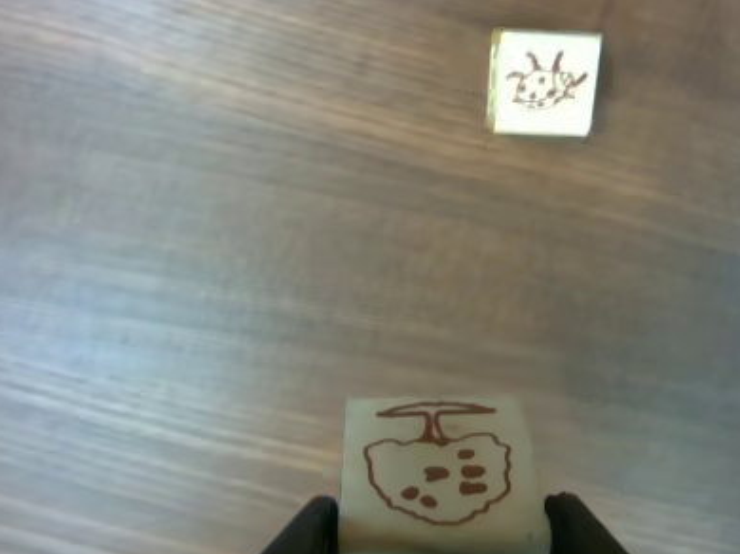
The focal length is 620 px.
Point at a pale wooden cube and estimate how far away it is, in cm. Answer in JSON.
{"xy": [543, 61], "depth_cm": 18.6}
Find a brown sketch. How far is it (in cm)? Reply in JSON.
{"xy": [437, 477], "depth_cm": 9.2}
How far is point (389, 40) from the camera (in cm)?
21.0
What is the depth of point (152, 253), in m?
0.237
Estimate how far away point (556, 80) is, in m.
0.188
